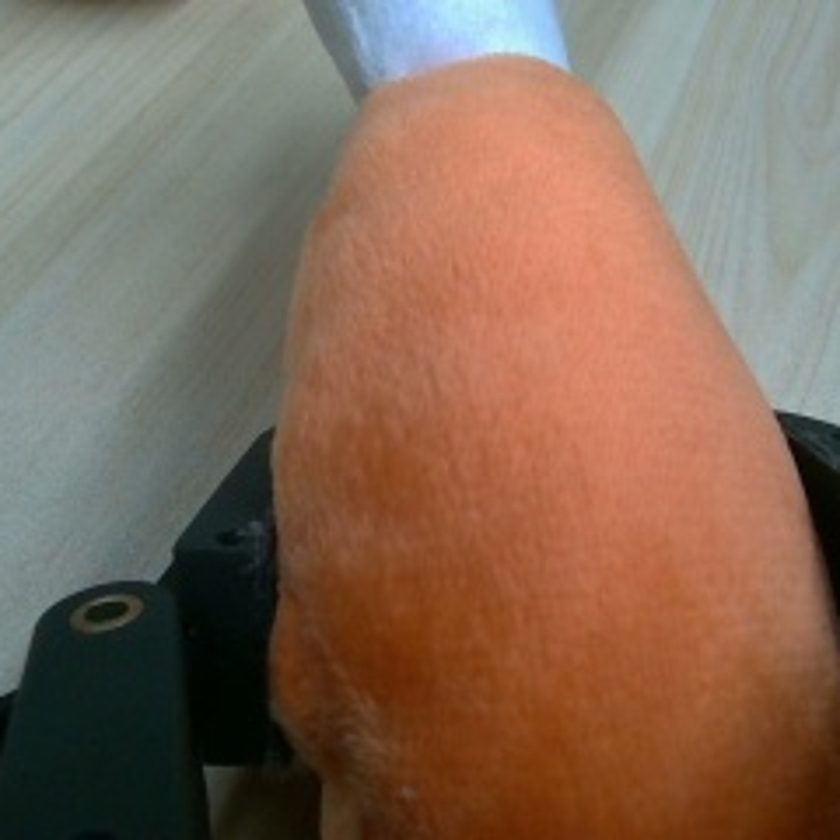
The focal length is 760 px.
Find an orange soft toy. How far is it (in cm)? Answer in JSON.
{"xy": [561, 670], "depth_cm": 6.0}
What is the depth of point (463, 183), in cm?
7.7
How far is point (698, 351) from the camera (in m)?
0.075
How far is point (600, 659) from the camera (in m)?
0.060
